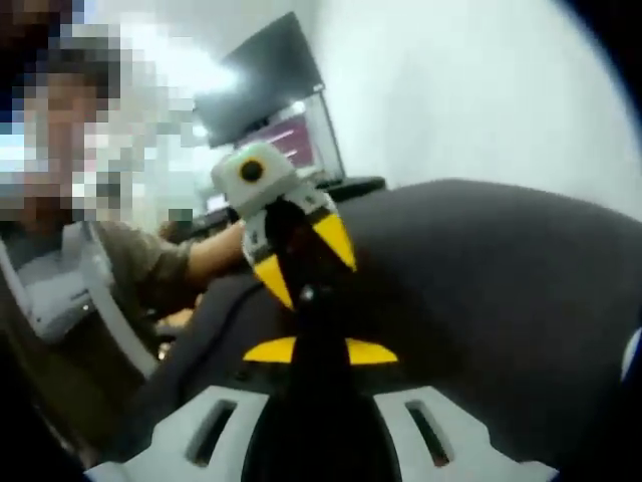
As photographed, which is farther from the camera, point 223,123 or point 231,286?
point 223,123

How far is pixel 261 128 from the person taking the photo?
0.81 meters

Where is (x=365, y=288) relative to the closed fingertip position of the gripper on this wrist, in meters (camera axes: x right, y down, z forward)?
(0.029, -0.014, 0.059)

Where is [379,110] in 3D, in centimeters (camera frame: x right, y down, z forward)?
(32.6, -73.2, 98.7)

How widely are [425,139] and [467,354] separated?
88.1 cm

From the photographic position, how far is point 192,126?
2206 mm

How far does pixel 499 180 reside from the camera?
0.43 m

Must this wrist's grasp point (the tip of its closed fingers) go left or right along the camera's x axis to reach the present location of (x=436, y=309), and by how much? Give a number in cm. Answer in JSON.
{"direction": "right", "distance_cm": 7.1}

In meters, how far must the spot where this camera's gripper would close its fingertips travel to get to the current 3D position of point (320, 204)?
0.11

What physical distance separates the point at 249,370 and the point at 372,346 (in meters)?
0.06

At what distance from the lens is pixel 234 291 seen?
0.839ft

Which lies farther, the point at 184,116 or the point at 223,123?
the point at 184,116

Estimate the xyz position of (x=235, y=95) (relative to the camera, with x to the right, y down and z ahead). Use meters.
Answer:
(-0.371, -0.636, 0.706)

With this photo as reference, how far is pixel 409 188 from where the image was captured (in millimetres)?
638

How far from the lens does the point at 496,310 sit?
0.10 m

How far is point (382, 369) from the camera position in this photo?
7.5cm

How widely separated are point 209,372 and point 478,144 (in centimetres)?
75.8

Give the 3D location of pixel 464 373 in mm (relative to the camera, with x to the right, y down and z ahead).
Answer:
(74, 67, 76)

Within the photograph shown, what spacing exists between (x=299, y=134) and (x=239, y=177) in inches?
24.47

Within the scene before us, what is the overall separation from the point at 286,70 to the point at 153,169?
109.75 inches

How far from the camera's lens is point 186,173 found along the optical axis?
2.35 metres

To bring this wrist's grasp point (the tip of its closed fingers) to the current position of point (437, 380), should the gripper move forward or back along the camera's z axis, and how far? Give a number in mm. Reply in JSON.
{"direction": "back", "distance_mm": 48}

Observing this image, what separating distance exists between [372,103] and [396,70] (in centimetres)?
37.1

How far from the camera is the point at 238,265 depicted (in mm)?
351

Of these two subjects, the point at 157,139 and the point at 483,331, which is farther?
the point at 157,139

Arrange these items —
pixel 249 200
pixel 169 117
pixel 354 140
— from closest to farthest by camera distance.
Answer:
pixel 249 200 < pixel 354 140 < pixel 169 117

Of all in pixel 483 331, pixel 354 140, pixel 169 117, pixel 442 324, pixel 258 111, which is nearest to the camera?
pixel 483 331
